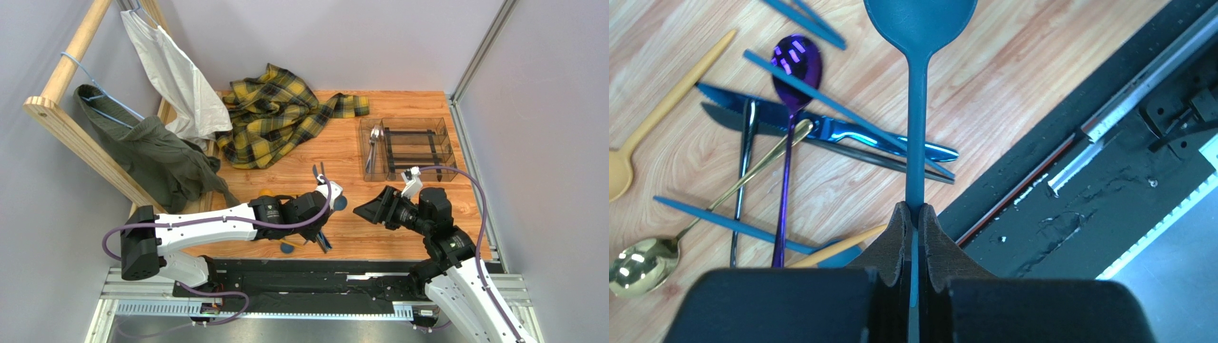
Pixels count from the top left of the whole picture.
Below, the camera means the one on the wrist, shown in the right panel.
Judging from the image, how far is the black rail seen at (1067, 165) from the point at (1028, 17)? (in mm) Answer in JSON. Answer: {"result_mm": 132}
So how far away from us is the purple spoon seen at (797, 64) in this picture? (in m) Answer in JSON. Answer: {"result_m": 0.231}
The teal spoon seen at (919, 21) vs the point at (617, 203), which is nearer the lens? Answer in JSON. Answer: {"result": "teal spoon seen at (919, 21)"}
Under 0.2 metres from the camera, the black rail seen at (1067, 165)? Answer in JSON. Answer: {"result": false}
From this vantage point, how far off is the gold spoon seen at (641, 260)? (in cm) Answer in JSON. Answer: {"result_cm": 23.9}
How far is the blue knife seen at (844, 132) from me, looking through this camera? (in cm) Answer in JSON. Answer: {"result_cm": 25.2}
